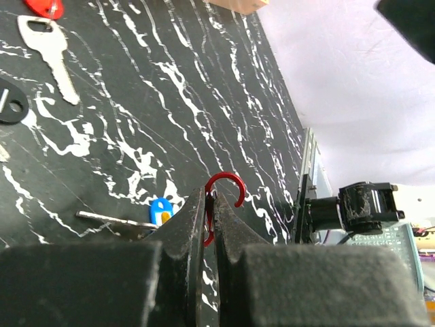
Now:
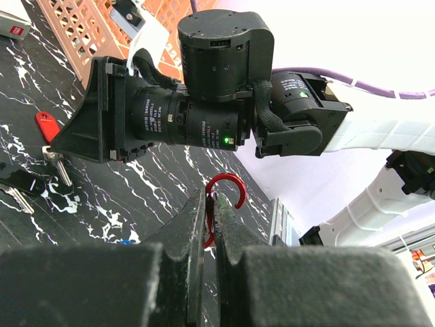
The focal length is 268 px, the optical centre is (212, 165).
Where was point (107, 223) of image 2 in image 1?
[135, 171]
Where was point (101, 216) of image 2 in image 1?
[127, 160]
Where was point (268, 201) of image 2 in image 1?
[302, 131]
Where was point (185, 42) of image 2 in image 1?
moved
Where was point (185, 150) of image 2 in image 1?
[232, 54]
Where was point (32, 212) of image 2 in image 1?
[5, 158]
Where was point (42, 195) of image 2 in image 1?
[25, 121]
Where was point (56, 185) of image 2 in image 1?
[51, 102]
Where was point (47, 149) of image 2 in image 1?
[30, 24]
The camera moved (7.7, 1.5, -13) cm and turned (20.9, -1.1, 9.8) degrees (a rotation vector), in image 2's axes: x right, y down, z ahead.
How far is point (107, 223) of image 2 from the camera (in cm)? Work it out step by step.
In image 1: (135, 171)
Lens distortion: small
Without the rotation = (135, 171) rotated by (-20.9, 1.1, -9.8) degrees = (145, 288)
Parallax in y = 288 - 223 = 65 px
Pixels from centre = 288 - 165 = 123 px
Depth = (focal length * move down - pixels from centre * move ahead) / parallax = (268 * 1.5 - 123 * (-13)) / 65 = (402 - (-1599)) / 65 = 2001 / 65 = 30.8 cm
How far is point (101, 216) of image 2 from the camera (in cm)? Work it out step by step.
In image 1: (127, 160)
Lens distortion: small
Without the rotation = (127, 160) rotated by (-20.9, 1.1, -9.8) degrees = (136, 277)
Parallax in y = 277 - 216 = 61 px
Pixels from centre = 277 - 165 = 112 px
Depth = (focal length * move down - pixels from centre * move ahead) / parallax = (268 * 1.5 - 112 * (-13)) / 61 = (402 - (-1456)) / 61 = 1858 / 61 = 30.5 cm
